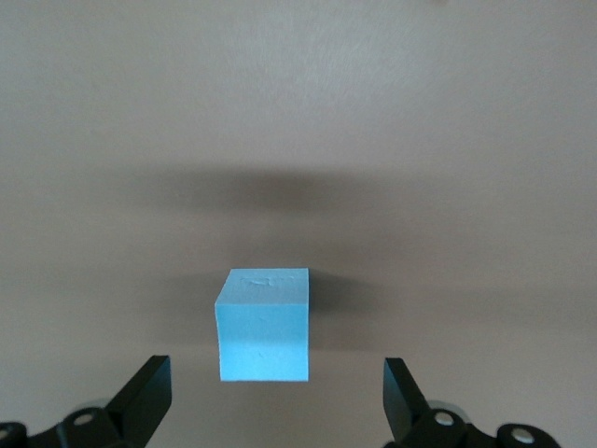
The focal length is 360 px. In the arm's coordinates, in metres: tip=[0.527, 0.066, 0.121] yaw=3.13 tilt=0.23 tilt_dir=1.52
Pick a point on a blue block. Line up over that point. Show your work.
Blue block: at (262, 303)
Where the gripper would land: (283, 312)
Offset right in the picture ~ -0.012 m
Offset up in the picture ~ 0.005 m
Picture right, in the arm's axes = (cos(yaw), sin(yaw)) = (cos(3.13), sin(3.13)) = (-1.000, 0.012)
Picture up, in the arm's axes = (-sin(yaw), cos(yaw)) = (-0.012, -1.000)
Move = offset right * picture right + offset up * picture up = -0.012 * (-1.000, 0.012) + 0.005 * (-0.012, -1.000) = (0.012, -0.005) m
Goal = tip + move = (0.527, 0.066) + (0.012, -0.005) = (0.539, 0.061) m
Length of the move = sqrt(0.012**2 + (-0.005)**2) = 0.013 m
Lined up to begin with (within 0.02 m)? 0.013 < 0.02, so yes
